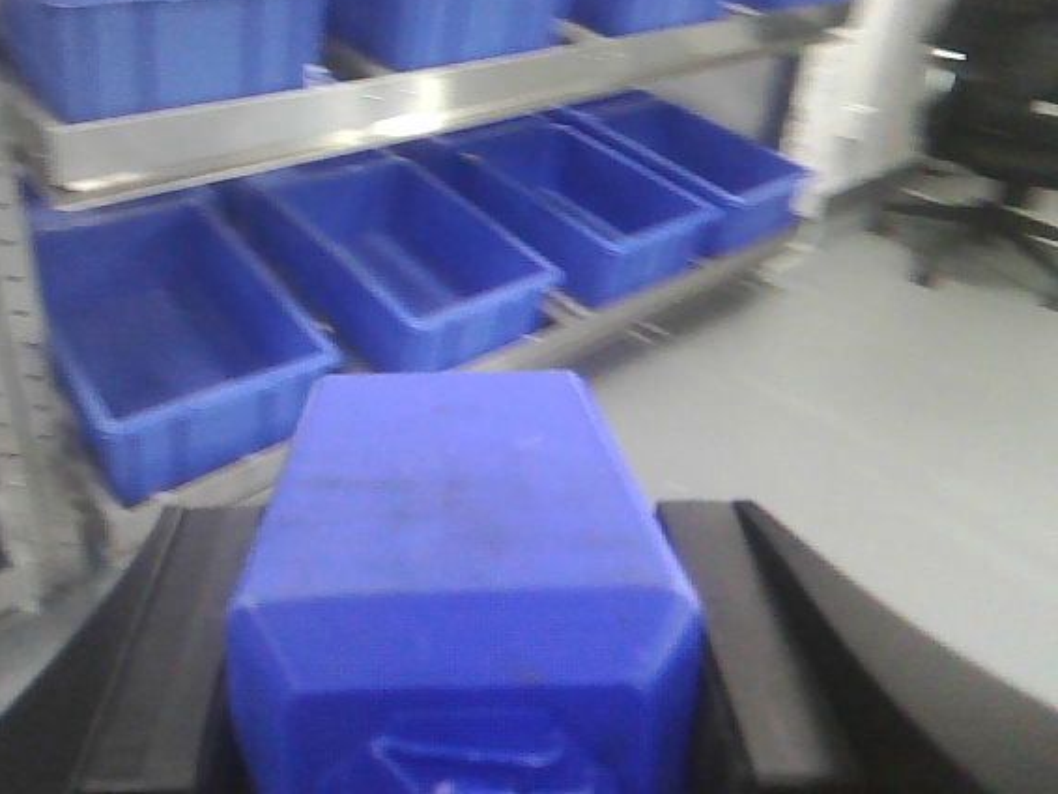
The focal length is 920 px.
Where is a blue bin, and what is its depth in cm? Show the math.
Pixel: (466, 611)
Opposite edges: (240, 582), (686, 582)
Span in the image = 686 − 240 = 446 px
Real span ≈ 4.0 cm
Distance from the camera = focal length × real span ÷ span in the image = 920 × 4.0 ÷ 446 = 8.3 cm
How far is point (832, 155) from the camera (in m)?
2.806
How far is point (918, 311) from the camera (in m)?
2.637
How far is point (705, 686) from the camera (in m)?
0.080
